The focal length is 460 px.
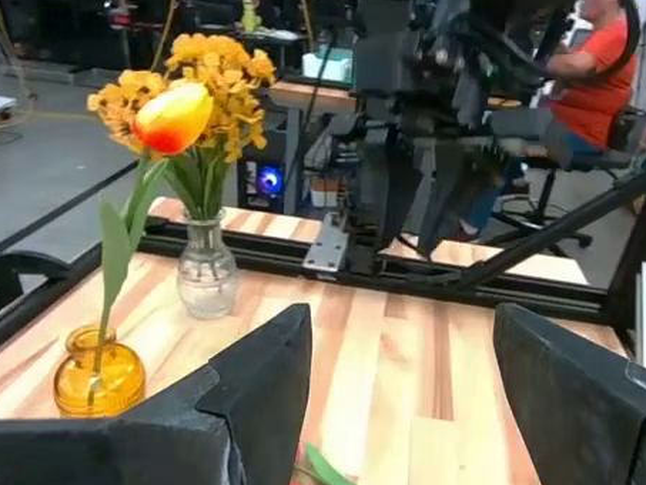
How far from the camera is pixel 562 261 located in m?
0.764

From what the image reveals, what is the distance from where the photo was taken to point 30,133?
3.756m

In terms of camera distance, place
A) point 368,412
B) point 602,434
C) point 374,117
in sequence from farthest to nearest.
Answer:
1. point 368,412
2. point 374,117
3. point 602,434

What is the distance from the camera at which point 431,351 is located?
0.552 metres

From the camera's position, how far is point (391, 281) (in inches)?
25.86

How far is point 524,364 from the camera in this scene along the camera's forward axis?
8.7 centimetres

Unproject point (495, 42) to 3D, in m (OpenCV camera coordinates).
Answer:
(0.111, -0.129, 0.289)

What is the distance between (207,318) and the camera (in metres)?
0.587

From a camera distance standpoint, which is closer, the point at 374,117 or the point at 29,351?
the point at 374,117

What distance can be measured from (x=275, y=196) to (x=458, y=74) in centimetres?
208.6

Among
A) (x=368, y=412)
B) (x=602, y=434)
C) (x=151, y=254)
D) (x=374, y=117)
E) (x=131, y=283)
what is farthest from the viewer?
(x=151, y=254)

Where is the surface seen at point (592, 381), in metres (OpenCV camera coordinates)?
(0.040, 0.021, 0.065)

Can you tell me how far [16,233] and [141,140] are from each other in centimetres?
259.9

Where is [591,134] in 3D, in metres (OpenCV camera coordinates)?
(1.297, -0.522, 2.128)

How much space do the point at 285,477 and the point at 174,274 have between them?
2.025ft

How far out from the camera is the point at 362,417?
0.463 metres

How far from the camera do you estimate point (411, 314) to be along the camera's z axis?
0.618 meters

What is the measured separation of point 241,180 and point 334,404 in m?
1.987

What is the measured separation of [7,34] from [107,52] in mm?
904

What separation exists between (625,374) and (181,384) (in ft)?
0.219

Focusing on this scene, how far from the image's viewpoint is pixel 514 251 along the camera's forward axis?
60.9 cm

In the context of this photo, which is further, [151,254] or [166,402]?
[151,254]
